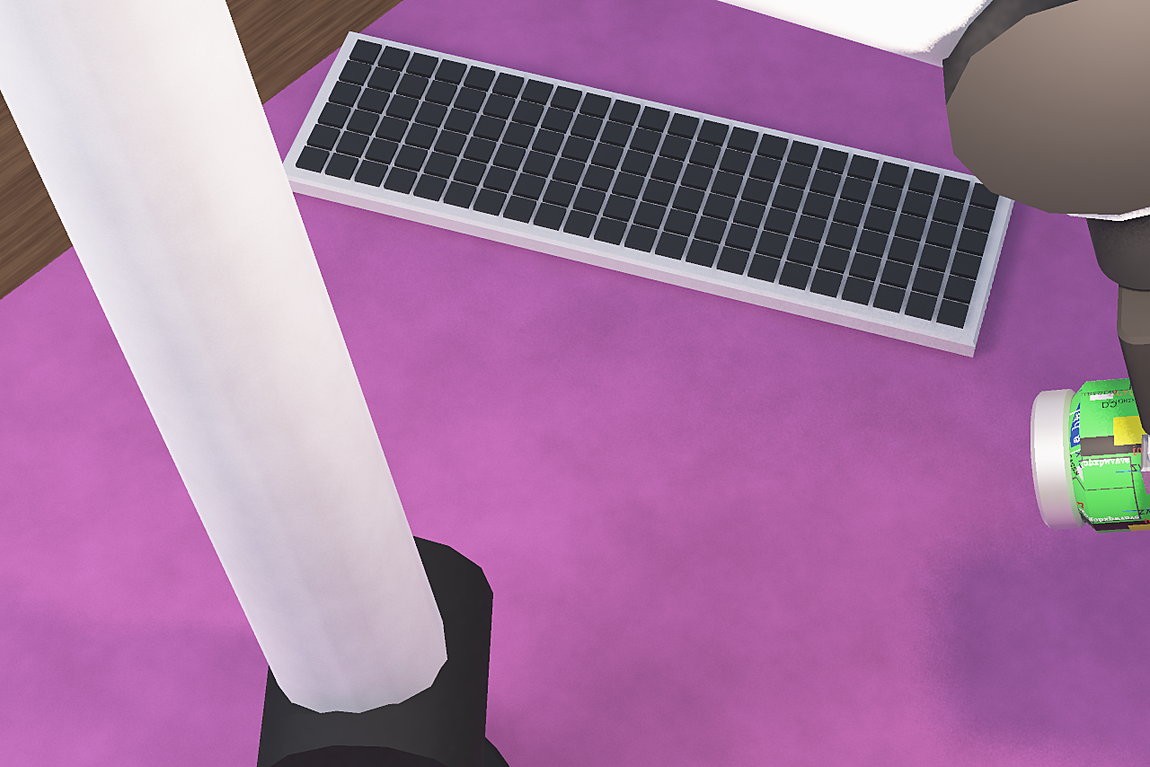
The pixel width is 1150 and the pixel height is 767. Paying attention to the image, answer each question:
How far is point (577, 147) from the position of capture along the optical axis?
5.087 feet

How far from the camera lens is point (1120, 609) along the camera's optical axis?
1376 mm

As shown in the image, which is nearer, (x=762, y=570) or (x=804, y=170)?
(x=762, y=570)

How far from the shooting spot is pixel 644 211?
4.988 ft

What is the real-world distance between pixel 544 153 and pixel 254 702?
407 mm

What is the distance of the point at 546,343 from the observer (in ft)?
4.860

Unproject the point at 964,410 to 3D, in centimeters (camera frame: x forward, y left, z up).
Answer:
(145.5, -22.4, -1.6)

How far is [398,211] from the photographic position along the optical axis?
1531mm

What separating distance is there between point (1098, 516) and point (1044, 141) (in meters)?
0.232

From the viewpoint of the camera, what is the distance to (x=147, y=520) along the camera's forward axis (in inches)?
55.28

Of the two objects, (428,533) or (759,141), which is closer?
(428,533)

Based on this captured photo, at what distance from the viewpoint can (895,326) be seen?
1.476 m

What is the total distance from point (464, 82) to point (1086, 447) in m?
0.699

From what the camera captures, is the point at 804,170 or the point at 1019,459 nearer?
the point at 1019,459

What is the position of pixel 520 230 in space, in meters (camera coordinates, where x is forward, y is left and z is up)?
(1.514, 0.033, 0.092)

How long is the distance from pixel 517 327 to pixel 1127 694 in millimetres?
410

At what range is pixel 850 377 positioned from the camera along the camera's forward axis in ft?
4.819
